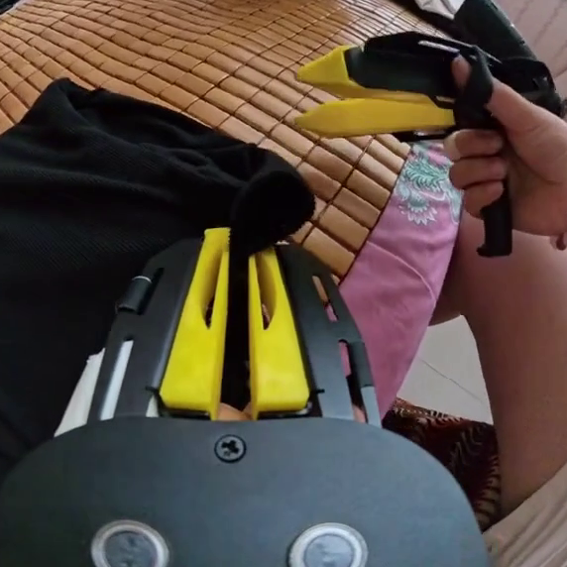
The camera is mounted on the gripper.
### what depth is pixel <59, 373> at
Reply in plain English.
The camera is 6.9 inches from pixel <59, 373>.

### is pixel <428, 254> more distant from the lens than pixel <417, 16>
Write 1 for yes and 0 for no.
0

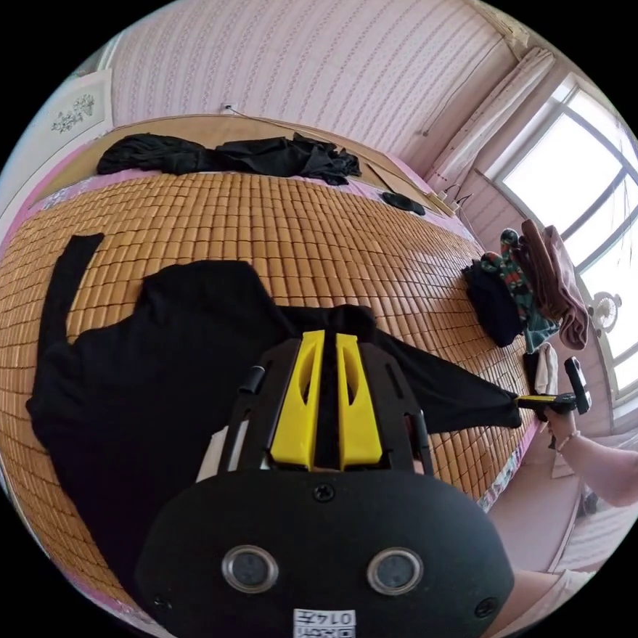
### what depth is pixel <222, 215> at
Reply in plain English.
The camera is 15.9 inches from pixel <222, 215>.

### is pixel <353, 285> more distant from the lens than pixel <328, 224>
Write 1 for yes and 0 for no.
0

